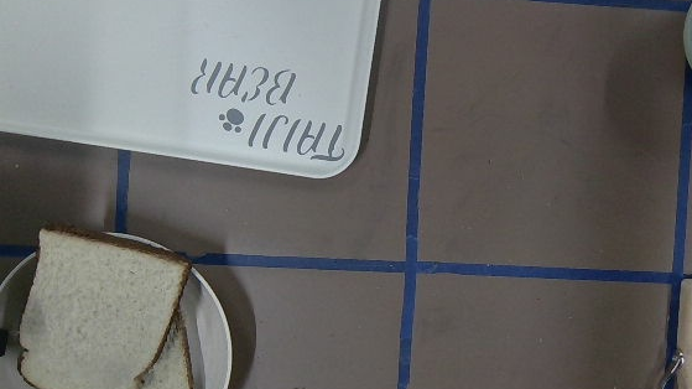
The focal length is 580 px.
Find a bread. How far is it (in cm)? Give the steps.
Location: (105, 291)
Opposite edges: (26, 304), (166, 333)
Span in pixels = √((166 - 26)² + (333 - 304)²) = 143 px
Real span ≈ 10.3 cm
Distance = focal length × real span / span in pixels = 580 × 10.3 / 143 = 41.8 cm
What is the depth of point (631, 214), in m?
0.499
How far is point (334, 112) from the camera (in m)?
0.481
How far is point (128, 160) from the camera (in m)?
0.475
